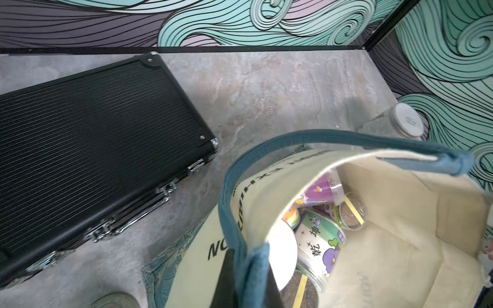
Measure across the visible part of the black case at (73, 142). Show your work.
Real span: about 22.3 cm
Edge pixels: (44, 83), (118, 233)
Span in the image = sqrt((118 - 44)^2 + (233 - 83)^2) = 167 px
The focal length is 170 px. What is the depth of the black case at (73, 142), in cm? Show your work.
Depth = focal length * real span / span in the image = 170 * 22.3 / 167 = 22.7 cm
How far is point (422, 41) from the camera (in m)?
0.553
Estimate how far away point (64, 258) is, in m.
0.232
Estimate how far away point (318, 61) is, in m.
0.543
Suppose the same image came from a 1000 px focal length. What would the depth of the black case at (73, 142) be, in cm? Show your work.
Depth = focal length * real span / span in the image = 1000 * 22.3 / 167 = 133.5 cm
